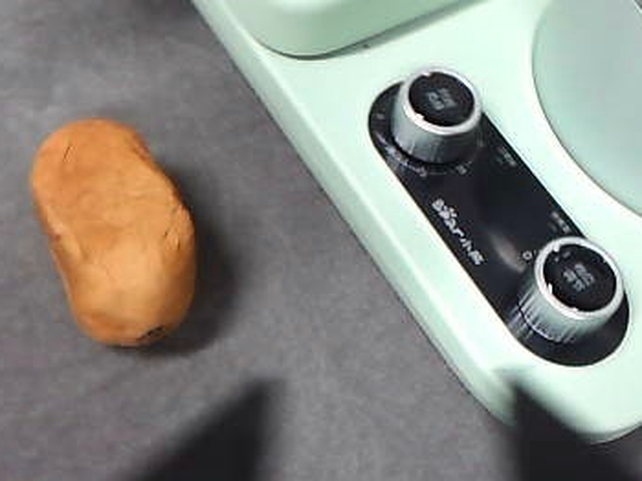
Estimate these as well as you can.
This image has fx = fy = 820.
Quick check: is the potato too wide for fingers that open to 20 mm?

Yep.

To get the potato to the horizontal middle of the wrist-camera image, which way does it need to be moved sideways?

Right.

